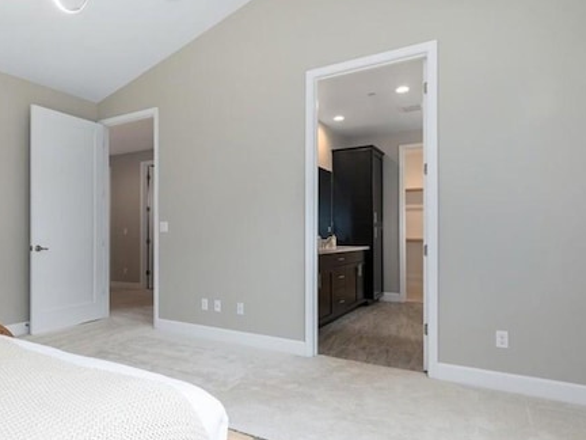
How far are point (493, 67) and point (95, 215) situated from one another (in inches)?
155

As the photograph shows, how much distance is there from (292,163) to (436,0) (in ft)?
4.95

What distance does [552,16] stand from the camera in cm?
272

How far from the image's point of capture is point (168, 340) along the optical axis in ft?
12.0

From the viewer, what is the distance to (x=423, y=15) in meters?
3.05

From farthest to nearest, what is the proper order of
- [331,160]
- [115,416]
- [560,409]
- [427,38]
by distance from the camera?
[331,160] → [427,38] → [560,409] → [115,416]

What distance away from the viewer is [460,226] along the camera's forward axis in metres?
2.89

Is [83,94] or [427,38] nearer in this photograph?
[427,38]

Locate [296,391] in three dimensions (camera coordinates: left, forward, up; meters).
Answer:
(-0.01, 2.55, -1.08)

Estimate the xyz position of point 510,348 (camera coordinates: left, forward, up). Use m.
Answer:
(-1.36, 2.74, -0.82)

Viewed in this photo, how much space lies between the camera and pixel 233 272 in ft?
12.2

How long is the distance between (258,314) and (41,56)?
3088 millimetres

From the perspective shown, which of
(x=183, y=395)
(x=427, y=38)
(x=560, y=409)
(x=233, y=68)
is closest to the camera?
(x=183, y=395)

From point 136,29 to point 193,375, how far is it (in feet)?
9.92

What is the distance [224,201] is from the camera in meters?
3.79

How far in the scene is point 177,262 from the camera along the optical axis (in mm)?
4020

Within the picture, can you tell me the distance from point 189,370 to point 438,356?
175cm

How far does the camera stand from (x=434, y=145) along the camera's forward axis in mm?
2973

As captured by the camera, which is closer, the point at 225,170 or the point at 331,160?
the point at 225,170

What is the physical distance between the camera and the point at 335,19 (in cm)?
336

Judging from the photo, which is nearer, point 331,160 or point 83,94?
point 83,94

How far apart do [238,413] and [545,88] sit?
2.66 meters

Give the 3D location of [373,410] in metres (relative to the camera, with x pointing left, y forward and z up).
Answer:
(-0.44, 2.32, -1.07)
